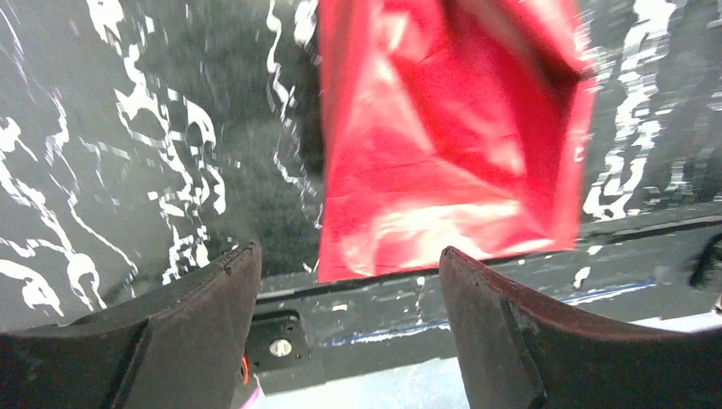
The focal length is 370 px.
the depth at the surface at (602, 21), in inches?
around 9.3 inches

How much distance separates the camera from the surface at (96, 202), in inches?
around 9.8 inches

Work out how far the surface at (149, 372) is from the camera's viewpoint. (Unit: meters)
around 0.070 meters

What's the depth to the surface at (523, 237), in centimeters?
around 18.1 centimeters

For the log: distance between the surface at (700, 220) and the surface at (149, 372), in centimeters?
around 45.9 centimeters

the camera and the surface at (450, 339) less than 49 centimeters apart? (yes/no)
yes

